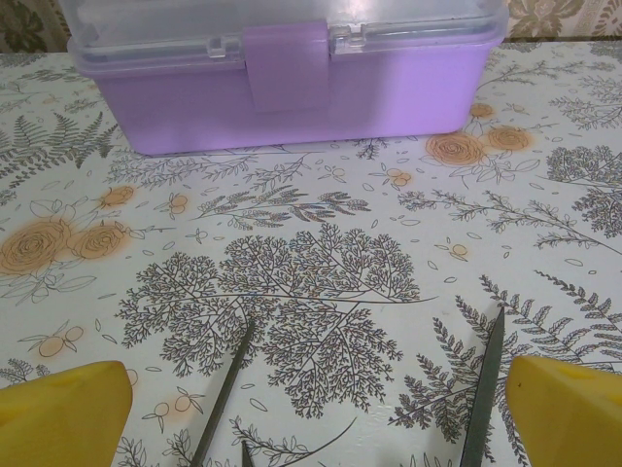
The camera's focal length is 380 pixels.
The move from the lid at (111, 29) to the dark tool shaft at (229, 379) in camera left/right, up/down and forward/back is 8.7cm right, 19.0cm down and 6.3cm back.
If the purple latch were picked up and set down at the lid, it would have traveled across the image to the left.
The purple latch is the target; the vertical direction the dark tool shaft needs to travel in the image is up.
